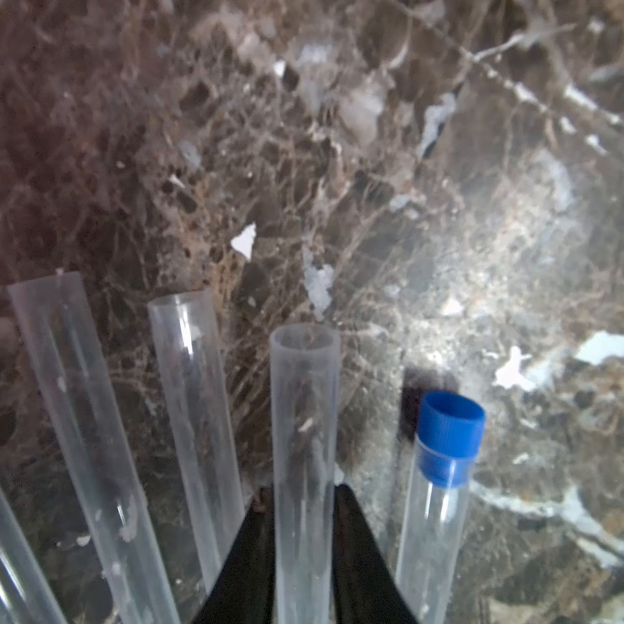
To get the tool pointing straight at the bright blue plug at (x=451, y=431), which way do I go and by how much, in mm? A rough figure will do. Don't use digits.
right thirty-six millimetres and up twenty-four millimetres

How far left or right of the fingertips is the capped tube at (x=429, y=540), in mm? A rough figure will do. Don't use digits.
right thirty-nine millimetres

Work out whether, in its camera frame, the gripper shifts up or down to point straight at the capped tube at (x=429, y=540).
down

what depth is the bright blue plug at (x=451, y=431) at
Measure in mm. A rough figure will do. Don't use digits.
eighty-four millimetres

